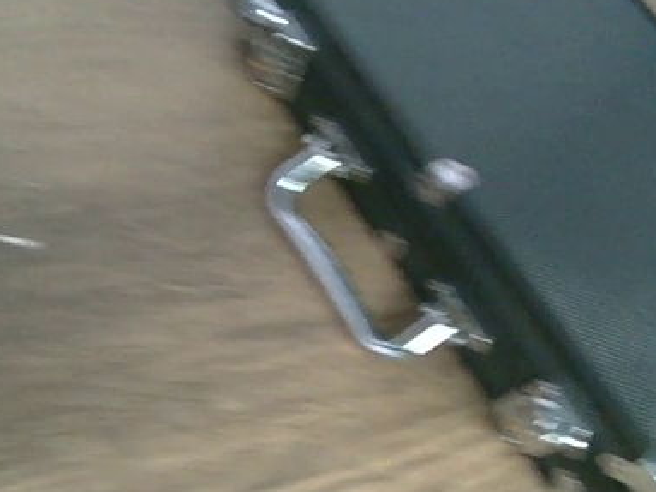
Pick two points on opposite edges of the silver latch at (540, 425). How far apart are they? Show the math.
True size ≈ 3.0 cm
Opposite edges: (516, 391), (559, 451)
Size in pixels = √((559 - 516)² + (451 - 391)²) = 74 px
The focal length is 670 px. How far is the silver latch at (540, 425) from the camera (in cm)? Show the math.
Distance = focal length × true size / size in pixels = 670 × 3.0 / 74 = 27.2 cm
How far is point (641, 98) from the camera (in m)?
0.336
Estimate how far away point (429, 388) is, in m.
0.305
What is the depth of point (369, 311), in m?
0.311
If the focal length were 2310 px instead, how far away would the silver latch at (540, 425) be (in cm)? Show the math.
Distance = focal length × true size / size in pixels = 2310 × 3.0 / 74 = 93.6 cm
